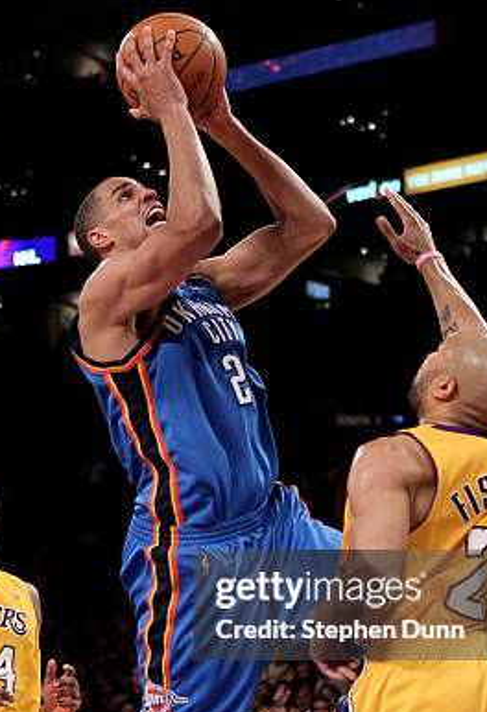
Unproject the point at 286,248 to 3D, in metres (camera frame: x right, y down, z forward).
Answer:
(0.14, -0.36, 5.25)

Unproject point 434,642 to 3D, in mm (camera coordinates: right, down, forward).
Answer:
(465, 698, 3834)

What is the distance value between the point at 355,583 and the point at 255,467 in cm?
94

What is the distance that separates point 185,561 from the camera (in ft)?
15.0

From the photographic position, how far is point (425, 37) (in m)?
24.1

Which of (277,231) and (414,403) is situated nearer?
(414,403)

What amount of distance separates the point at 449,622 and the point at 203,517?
96 centimetres

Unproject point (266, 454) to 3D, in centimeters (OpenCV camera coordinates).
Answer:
(7, 30, 475)

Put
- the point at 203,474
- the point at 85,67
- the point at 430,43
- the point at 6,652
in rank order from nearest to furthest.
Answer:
the point at 203,474 → the point at 6,652 → the point at 430,43 → the point at 85,67

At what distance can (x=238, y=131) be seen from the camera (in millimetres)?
5106

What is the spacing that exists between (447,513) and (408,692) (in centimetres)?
45

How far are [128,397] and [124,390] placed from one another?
0.02m

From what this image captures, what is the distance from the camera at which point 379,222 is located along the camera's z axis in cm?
513

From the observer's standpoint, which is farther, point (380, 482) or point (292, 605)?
point (292, 605)

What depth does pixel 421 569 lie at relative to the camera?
389 cm

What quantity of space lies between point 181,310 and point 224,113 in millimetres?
681

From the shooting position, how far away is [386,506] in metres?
3.73

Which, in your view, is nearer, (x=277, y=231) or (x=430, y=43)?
(x=277, y=231)

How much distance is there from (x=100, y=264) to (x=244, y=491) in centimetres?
83

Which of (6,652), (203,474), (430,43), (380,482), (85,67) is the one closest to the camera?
(380,482)

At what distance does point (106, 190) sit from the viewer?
16.4 ft

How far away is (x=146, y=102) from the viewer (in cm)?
465

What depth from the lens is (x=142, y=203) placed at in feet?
16.3
